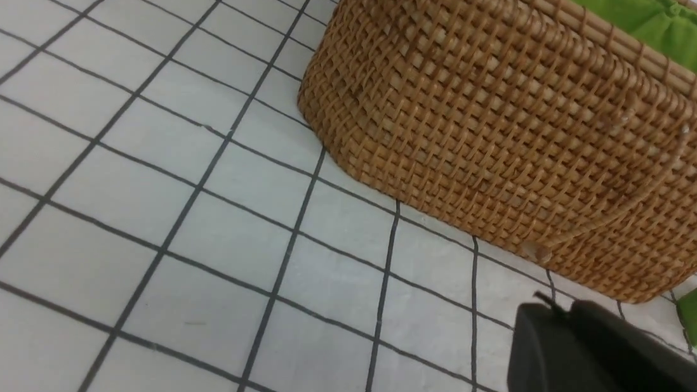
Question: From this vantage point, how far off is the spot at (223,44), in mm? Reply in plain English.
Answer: About 349 mm.

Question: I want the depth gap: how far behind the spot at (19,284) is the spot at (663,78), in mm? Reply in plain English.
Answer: That's about 62 mm.

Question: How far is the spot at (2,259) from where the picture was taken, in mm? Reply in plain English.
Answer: I'd say 203 mm.

